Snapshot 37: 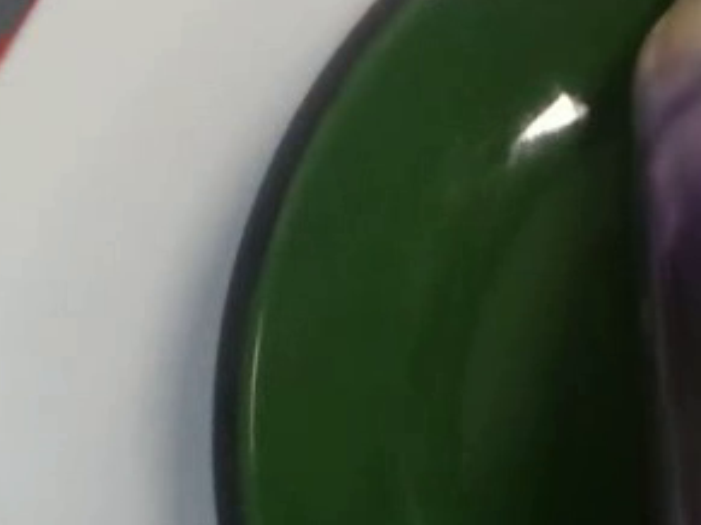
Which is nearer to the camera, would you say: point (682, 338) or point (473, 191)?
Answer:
Point (682, 338)
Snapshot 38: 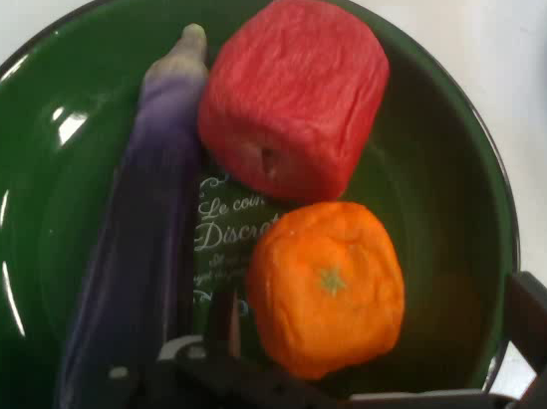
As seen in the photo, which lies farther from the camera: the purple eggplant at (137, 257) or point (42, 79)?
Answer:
Point (42, 79)
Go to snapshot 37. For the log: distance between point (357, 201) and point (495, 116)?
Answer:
Approx. 3.1 cm
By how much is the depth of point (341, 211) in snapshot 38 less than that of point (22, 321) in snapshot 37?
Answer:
5.2 cm
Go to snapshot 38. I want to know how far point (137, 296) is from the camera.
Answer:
Approx. 20.2 cm
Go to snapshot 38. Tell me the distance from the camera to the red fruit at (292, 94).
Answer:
Approx. 20.8 cm
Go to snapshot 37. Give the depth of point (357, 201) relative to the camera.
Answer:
Approx. 24.3 cm
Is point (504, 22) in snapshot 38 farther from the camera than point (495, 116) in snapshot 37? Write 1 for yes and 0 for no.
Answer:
1
